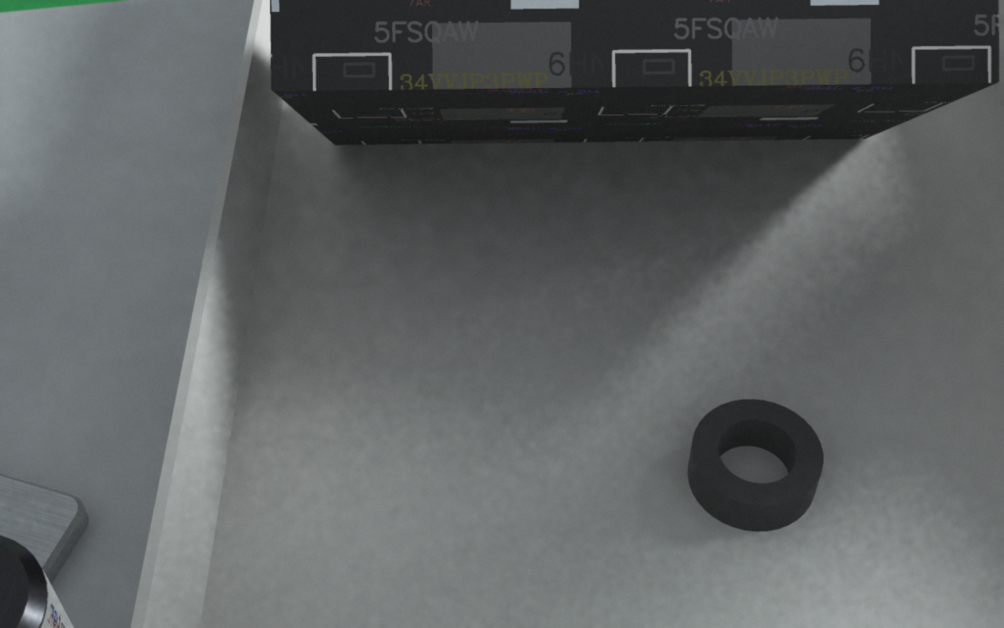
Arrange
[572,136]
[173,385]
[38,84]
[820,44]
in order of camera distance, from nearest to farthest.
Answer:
[820,44], [173,385], [572,136], [38,84]

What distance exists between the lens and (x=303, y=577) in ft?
1.72

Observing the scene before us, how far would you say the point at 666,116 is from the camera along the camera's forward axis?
1.958 feet

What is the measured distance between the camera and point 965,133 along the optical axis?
69.8cm

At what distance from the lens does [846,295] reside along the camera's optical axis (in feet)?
2.04

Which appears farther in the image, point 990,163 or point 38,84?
point 38,84

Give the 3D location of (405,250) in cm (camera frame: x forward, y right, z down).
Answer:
(64.4, -4.7, -3.1)

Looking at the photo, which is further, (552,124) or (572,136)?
(572,136)

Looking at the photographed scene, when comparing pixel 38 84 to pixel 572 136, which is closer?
pixel 572 136

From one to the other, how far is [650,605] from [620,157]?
26.2cm

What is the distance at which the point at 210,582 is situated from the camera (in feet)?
1.72

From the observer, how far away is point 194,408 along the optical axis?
0.51 meters

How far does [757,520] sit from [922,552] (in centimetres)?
6.8

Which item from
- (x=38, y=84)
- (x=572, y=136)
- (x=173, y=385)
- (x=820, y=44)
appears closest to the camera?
(x=820, y=44)

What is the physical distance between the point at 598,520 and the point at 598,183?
0.20 meters

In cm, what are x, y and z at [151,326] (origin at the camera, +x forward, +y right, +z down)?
(61.7, -16.5, 0.6)

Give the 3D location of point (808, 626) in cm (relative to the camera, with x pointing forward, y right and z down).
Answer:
(50.8, 11.9, 12.1)

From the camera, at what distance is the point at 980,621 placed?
509 mm

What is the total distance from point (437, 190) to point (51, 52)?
0.841ft

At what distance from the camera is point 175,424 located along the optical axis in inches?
19.13

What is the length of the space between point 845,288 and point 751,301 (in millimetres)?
47

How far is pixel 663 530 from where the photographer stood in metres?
0.54

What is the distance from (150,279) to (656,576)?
286 millimetres
